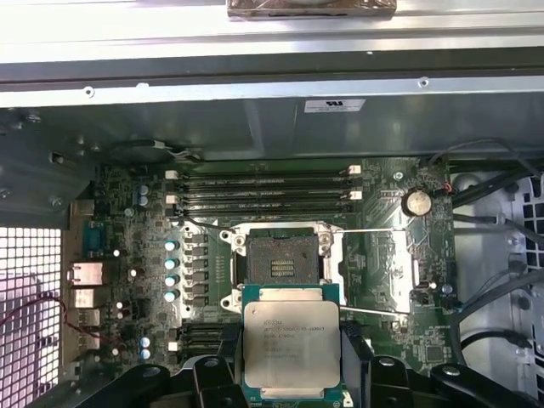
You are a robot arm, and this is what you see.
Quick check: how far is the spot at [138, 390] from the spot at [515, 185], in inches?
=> Close to 13 in.
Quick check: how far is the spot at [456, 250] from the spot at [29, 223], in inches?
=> Close to 13 in.
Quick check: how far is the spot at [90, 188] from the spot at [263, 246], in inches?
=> Close to 6 in.
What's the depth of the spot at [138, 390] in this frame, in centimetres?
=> Close to 10 cm.
